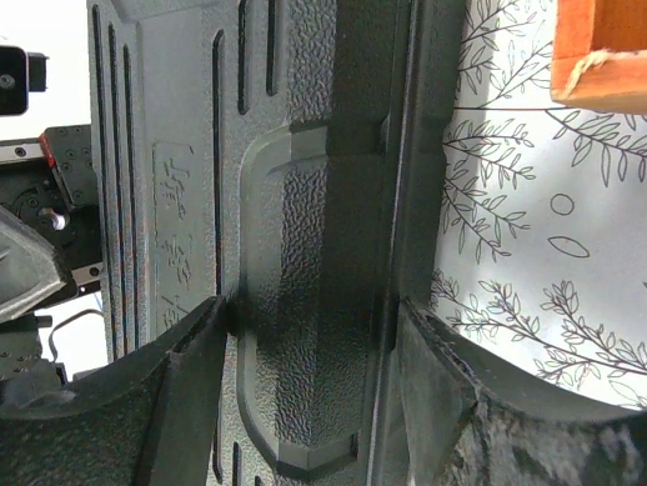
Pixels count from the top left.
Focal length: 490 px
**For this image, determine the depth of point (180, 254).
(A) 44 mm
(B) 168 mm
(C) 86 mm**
B

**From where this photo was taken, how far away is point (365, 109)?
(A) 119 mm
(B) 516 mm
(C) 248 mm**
A

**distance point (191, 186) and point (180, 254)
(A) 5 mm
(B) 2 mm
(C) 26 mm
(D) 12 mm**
C

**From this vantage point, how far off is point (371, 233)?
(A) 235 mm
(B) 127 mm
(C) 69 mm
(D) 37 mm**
B

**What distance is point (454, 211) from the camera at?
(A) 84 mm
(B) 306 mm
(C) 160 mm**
C

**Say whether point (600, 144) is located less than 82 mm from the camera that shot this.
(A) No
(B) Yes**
A

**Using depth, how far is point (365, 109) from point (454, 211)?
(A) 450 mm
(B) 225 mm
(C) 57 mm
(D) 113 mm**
C

